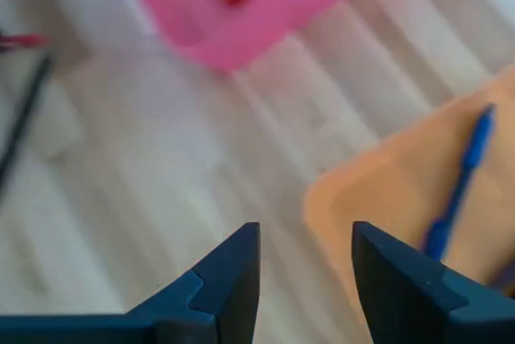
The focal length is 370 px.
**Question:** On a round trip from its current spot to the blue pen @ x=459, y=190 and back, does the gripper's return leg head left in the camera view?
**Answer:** Yes

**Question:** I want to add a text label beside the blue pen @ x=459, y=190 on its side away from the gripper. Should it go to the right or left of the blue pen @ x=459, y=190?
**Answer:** Right

